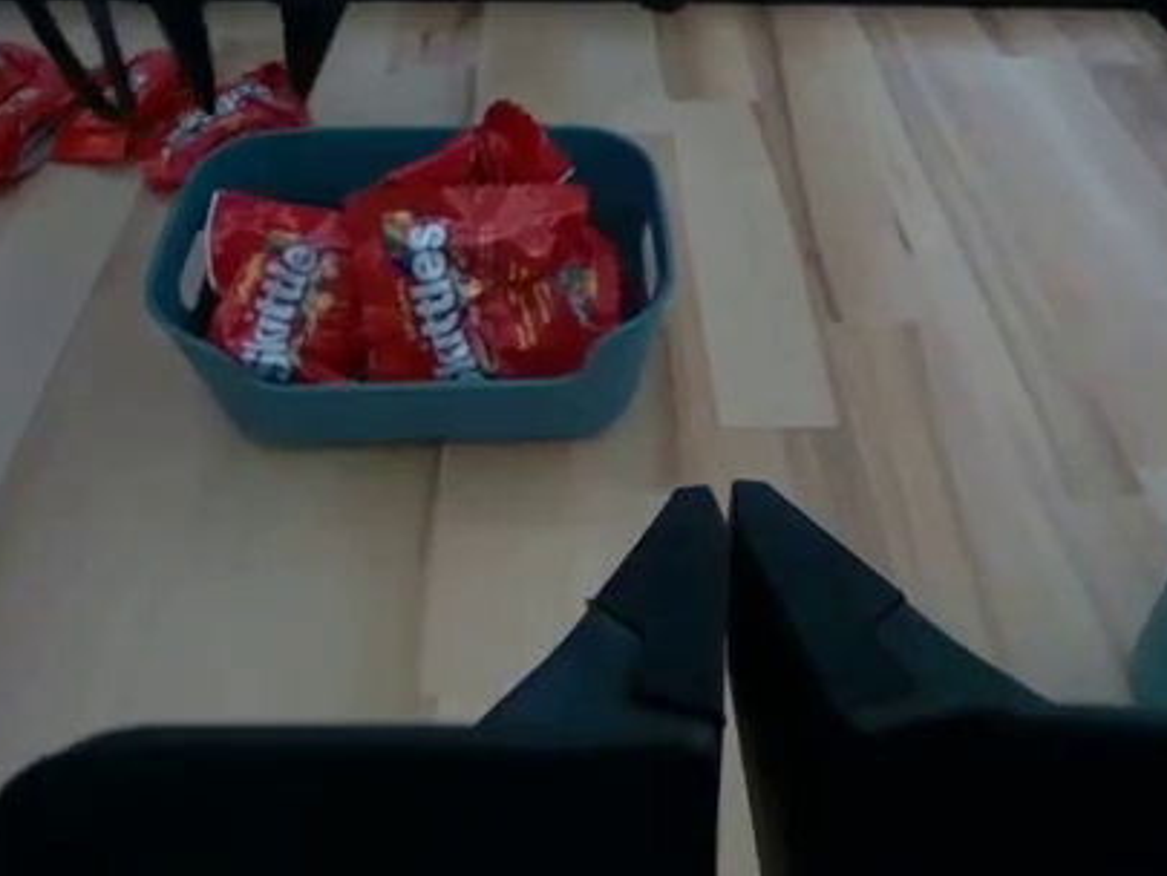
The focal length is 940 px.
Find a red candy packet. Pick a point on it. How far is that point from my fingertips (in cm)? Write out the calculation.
Where the fingertips would meet: pixel (700, 524), depth ≈ 10.9 cm
Red candy packet: pixel (257, 108), depth ≈ 41.6 cm
Ahead = object depth - fingertip depth = 41.6 - 10.9 = 30.7 cm
Right of the fingertips ≈ -16.8 cm
Down from the fingertips ≈ -13.3 cm
Distance = sqrt(ahead^2 + right^2 + down^2) = sqrt(30.7^2 + (-16.8)^2 + (-13.3)^2) = 37.4 cm
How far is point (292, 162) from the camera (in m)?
0.327
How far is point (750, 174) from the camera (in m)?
0.418
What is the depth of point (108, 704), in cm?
24.6
